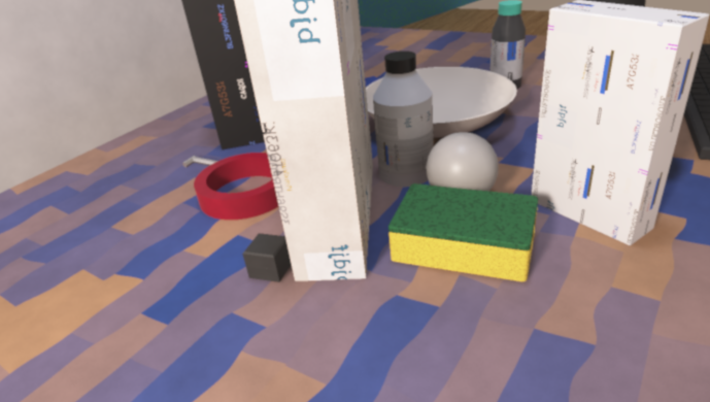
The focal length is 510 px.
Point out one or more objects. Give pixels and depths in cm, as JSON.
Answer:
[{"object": "cube", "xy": [267, 258], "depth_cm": 40.8}, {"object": "bottle", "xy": [403, 122], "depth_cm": 49.3}, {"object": "box", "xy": [612, 111], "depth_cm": 38.4}, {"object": "ball", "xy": [463, 163], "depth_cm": 45.2}]

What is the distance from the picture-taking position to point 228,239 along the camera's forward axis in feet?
1.582

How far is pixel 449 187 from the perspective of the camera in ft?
1.515

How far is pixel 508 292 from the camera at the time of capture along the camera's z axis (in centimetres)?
38.5

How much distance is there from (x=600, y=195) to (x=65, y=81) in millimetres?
742

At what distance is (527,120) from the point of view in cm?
63.9

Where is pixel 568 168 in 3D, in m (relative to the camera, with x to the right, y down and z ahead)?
(0.181, -0.027, 0.436)

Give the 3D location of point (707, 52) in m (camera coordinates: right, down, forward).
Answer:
(0.500, -0.211, 0.730)

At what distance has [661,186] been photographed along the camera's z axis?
0.405 m

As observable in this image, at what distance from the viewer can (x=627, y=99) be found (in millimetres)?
371

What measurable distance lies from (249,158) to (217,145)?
11.6 cm

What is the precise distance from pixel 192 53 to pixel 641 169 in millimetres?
801

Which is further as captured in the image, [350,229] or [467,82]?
[467,82]

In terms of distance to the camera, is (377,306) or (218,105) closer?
(377,306)

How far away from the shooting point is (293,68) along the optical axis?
32.5cm

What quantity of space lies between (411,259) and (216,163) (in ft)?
0.871

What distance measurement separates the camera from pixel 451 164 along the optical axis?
1.492ft

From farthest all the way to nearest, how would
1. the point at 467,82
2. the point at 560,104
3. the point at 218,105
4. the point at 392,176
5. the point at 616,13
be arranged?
the point at 467,82, the point at 218,105, the point at 392,176, the point at 560,104, the point at 616,13
